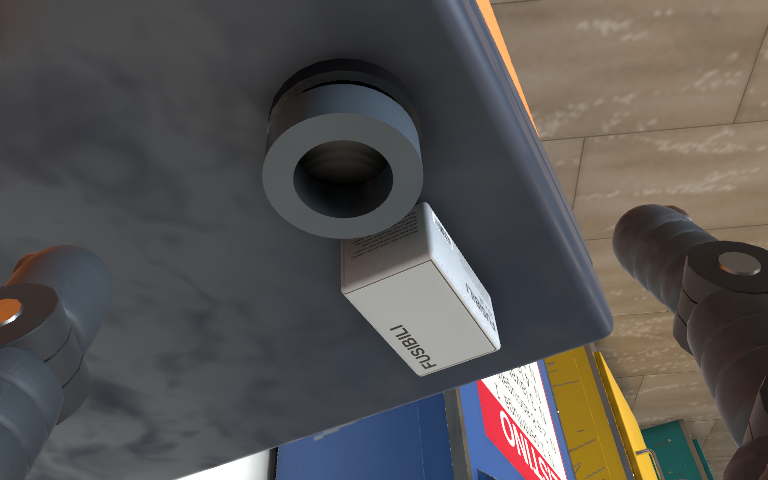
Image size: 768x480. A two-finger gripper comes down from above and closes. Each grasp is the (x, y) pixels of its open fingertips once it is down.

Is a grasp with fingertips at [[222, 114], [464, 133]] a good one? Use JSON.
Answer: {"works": true}

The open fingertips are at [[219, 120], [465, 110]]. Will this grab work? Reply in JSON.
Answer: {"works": true}

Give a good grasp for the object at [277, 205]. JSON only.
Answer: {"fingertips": [[231, 139], [454, 141]]}

